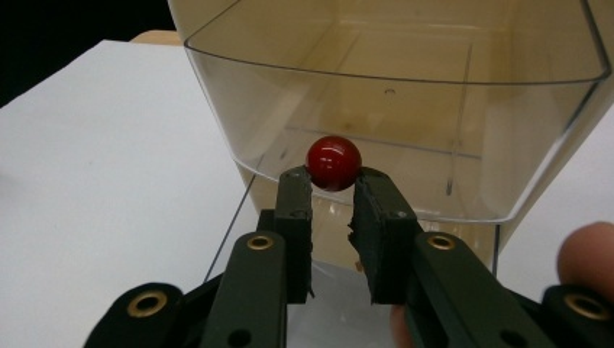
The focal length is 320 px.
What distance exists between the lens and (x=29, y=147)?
0.380 metres

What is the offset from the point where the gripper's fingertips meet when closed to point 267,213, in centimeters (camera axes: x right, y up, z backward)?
(-2.0, -0.5, 2.6)

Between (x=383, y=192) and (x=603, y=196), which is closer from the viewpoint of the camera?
(x=383, y=192)

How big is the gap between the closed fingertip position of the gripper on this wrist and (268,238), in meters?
0.045

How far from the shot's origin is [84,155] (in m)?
0.351

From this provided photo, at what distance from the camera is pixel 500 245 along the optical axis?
0.684 ft

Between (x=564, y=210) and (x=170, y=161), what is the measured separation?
1.116ft

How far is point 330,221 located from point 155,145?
0.227m

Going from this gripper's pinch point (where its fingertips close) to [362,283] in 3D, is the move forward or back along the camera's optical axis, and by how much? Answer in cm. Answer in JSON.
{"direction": "forward", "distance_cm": 9.7}

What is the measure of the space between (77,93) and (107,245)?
30.9cm

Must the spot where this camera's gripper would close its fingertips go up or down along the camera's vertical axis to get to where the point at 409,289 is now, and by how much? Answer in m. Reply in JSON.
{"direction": "down", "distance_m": 0.021}

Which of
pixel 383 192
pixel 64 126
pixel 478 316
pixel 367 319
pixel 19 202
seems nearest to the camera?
pixel 478 316

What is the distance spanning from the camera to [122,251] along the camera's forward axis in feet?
0.841

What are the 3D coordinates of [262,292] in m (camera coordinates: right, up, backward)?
(-0.008, -0.021, -0.056)

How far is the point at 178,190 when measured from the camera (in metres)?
0.293

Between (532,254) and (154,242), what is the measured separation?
27.8 centimetres

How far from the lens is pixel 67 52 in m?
0.895

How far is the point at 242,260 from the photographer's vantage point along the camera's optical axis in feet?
0.210

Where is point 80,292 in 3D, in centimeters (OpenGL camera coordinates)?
(-17.2, -9.0, -23.7)

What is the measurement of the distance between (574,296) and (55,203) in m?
0.386

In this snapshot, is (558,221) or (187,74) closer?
(558,221)

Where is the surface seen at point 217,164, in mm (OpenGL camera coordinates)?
(-87, 9, -309)

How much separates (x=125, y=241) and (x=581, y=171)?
0.371 m

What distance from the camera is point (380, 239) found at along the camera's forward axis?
7.5 cm

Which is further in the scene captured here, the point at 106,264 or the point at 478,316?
the point at 106,264

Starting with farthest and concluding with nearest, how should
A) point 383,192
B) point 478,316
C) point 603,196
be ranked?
point 603,196 → point 383,192 → point 478,316

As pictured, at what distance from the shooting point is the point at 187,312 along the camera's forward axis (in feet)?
0.205
